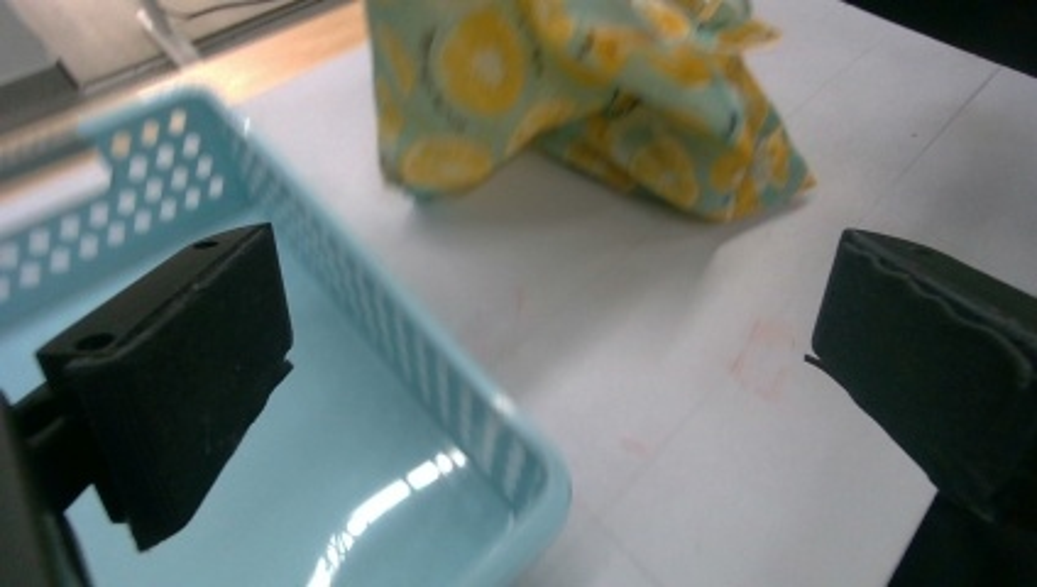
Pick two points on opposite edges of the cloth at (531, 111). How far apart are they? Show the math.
True span ≈ 24.0 cm
Edge pixels: (377, 111), (776, 111)
Span in pixels = 776 − 377 = 399 px
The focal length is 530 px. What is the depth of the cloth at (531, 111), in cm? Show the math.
Distance from the camera = focal length × true span / span in pixels = 530 × 24.0 / 399 = 31.9 cm
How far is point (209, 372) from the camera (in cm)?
6.7
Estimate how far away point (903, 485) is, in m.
0.265
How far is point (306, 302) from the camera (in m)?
0.305
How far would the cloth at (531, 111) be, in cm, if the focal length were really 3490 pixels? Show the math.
Distance from the camera = focal length × true span / span in pixels = 3490 × 24.0 / 399 = 209.9 cm
